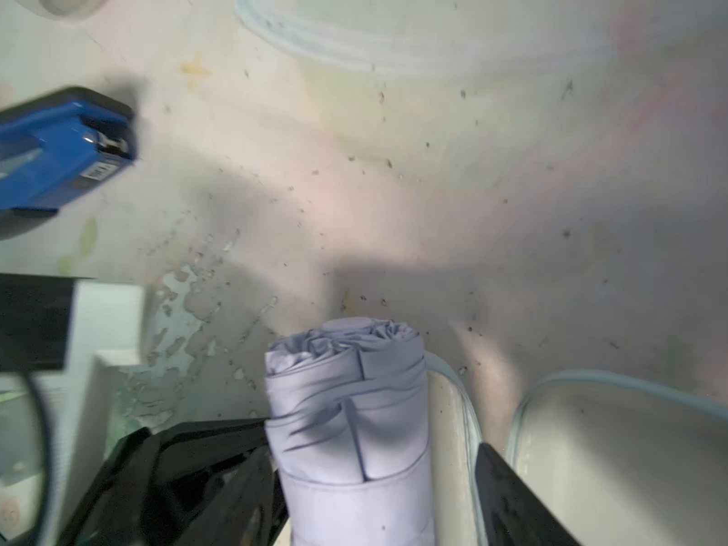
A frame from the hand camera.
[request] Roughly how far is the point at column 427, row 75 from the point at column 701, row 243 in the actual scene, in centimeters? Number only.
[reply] 14.9
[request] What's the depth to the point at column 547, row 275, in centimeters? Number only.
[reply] 15.2
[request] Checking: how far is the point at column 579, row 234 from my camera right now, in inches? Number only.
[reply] 5.9
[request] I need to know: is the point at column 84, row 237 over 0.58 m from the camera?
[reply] no
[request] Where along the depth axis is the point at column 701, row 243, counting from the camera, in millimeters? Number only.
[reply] 136
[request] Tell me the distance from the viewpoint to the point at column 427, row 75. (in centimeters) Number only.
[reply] 17.1
